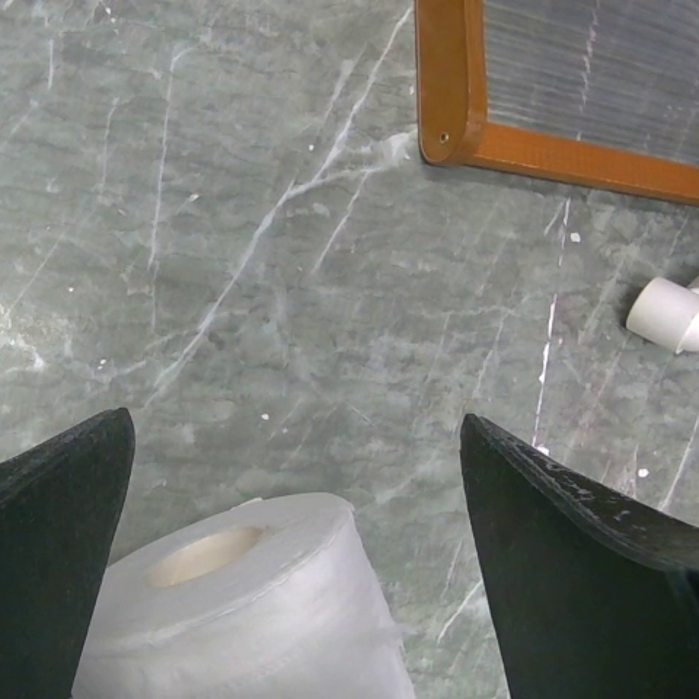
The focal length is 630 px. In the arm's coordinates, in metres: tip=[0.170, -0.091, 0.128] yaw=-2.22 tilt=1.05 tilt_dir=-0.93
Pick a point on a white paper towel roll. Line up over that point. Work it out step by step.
White paper towel roll: pixel (242, 612)
Where the gripper would land: (176, 420)
Offset right in the picture ≈ -0.004 m
Offset up in the picture ≈ -0.049 m
Picture right, in the arm's axes = (cos(yaw), sin(yaw)) = (cos(-2.22), sin(-2.22)) = (-0.605, -0.797)
Picture up, in the arm's axes = (-sin(yaw), cos(yaw)) = (0.797, -0.605)
Move = offset right × picture right + offset up × picture up = -0.004 × (-0.605, -0.797) + (-0.049) × (0.797, -0.605) = (-0.037, 0.033) m
Target = tip + move = (0.170, -0.091) + (-0.037, 0.033) = (0.133, -0.058) m
Distance to move = √((-0.037)² + 0.033²) = 0.050 m
Lined up to begin with (within 0.02 m)? 0.050 ≥ 0.02, so no
